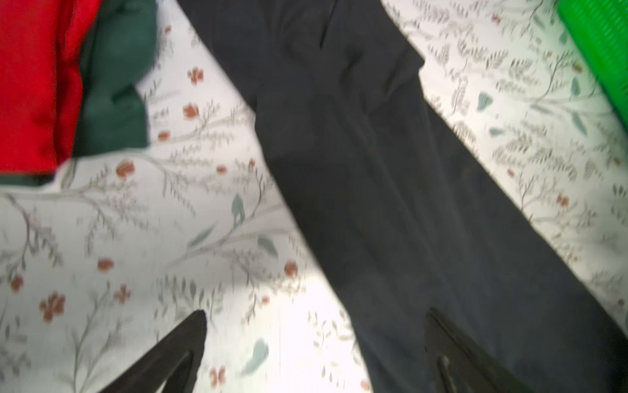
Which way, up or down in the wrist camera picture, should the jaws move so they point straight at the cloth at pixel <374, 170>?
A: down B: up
B
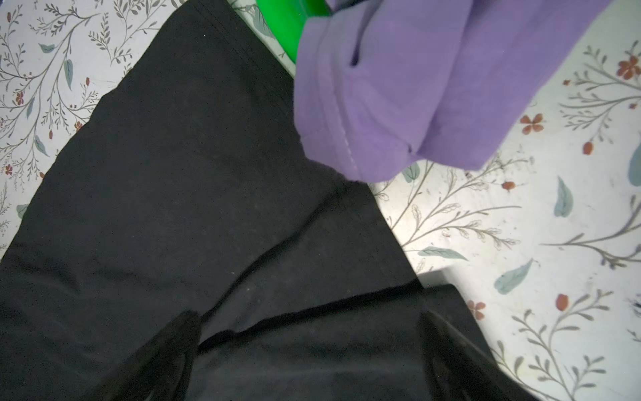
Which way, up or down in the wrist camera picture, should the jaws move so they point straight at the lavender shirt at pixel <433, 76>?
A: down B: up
B
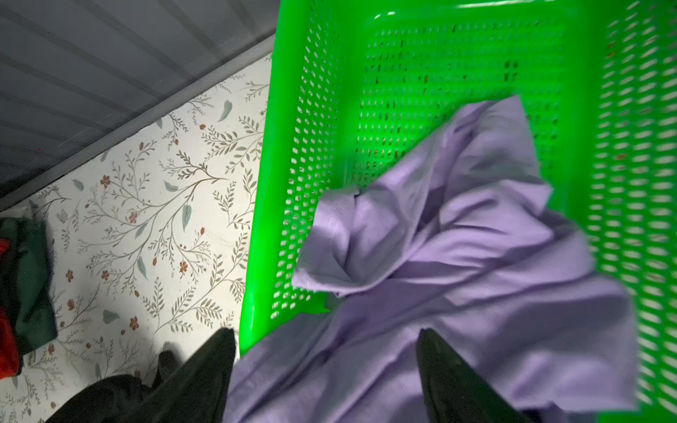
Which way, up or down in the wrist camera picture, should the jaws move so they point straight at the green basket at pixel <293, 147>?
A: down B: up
B
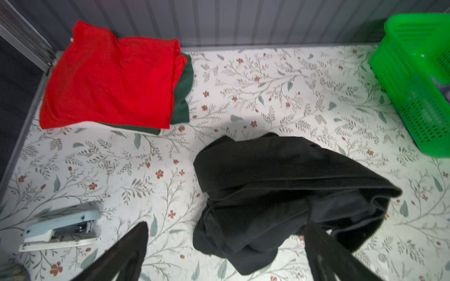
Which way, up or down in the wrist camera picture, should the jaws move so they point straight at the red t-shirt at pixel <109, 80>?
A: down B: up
B
